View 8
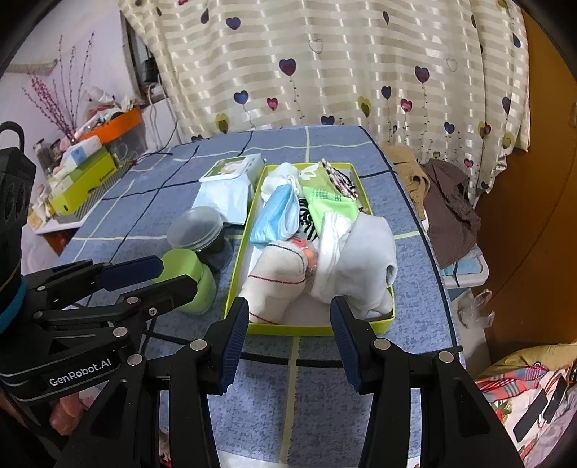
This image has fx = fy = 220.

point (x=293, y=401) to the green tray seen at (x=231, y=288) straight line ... 4.8 inches
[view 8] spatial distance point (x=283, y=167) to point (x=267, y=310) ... 8.9 inches
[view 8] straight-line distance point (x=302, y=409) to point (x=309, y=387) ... 0.8 inches
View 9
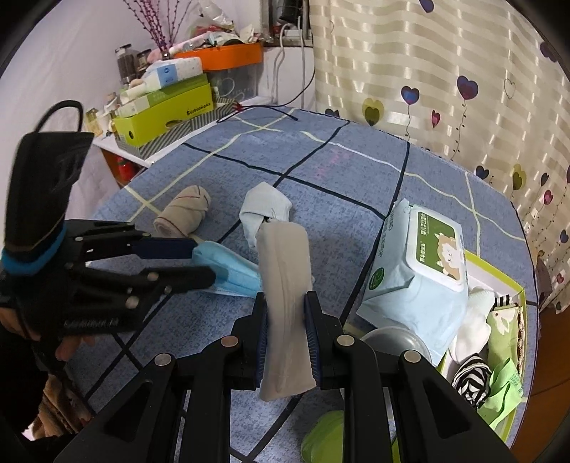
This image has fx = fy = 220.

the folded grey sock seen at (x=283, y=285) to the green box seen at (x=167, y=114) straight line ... 22.6 inches
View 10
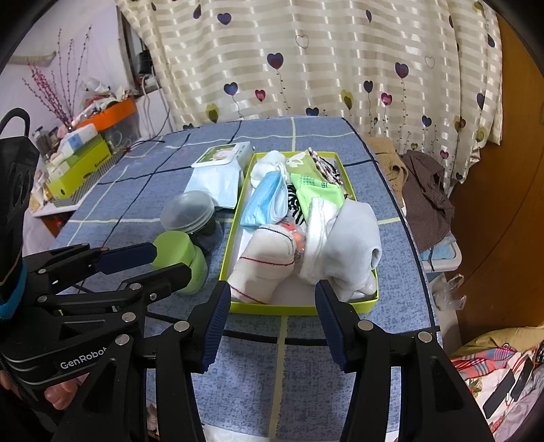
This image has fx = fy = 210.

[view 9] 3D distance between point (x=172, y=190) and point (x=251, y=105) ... 18.2 inches
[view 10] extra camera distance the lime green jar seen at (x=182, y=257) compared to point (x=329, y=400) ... 2.2 inches
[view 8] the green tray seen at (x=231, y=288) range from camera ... 8.3 inches
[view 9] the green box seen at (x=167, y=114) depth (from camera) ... 17.4 inches
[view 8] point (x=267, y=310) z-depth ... 7.3 inches
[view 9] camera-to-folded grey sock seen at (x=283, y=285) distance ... 4.4 inches
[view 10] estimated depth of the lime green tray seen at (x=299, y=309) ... 7.0 inches
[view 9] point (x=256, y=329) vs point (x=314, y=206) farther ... Point (x=314, y=206)
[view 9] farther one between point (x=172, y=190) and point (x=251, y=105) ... Point (x=251, y=105)
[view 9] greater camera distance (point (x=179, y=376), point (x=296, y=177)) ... Point (x=296, y=177)
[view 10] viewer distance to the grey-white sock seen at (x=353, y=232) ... 7.0 inches
